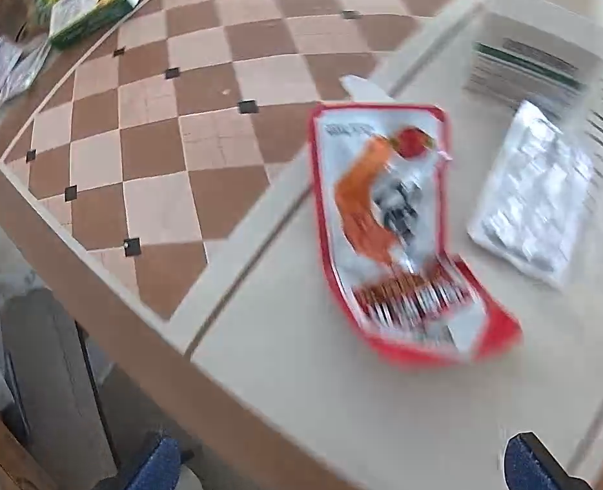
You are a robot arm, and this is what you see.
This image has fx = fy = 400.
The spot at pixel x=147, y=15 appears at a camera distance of 0.305 meters.
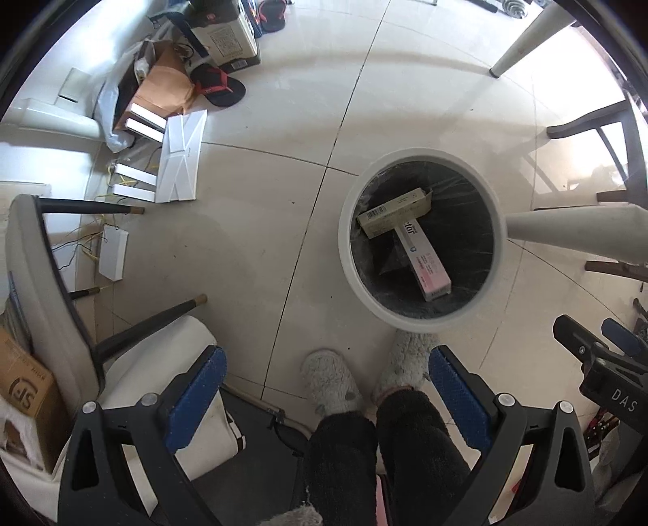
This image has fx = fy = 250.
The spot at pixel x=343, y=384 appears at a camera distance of 0.556 meters.
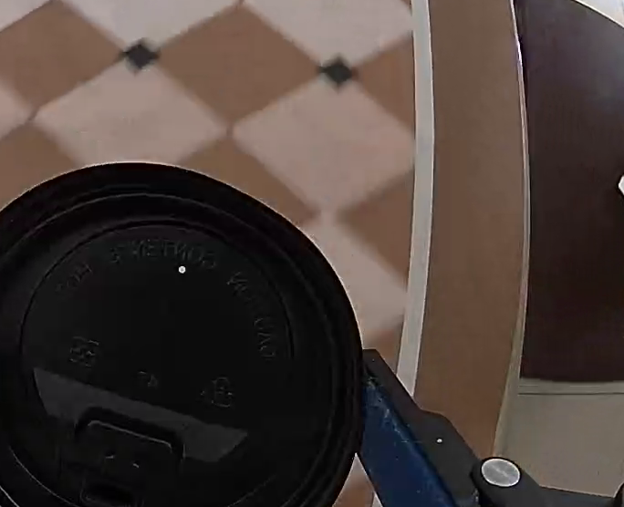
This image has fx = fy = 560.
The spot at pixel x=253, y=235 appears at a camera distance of 0.112 meters.
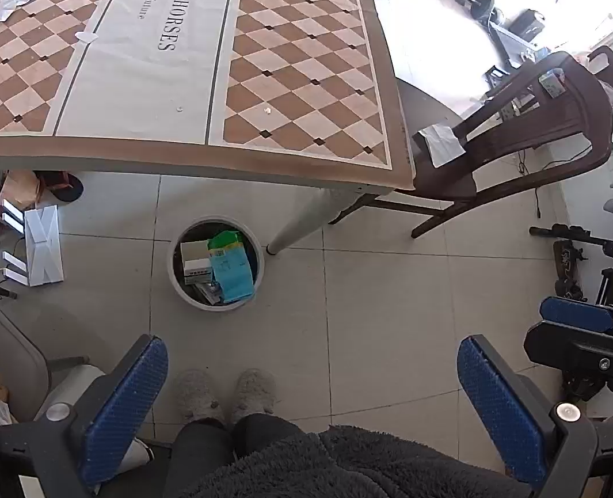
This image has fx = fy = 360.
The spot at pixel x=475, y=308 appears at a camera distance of 1.485 meters.
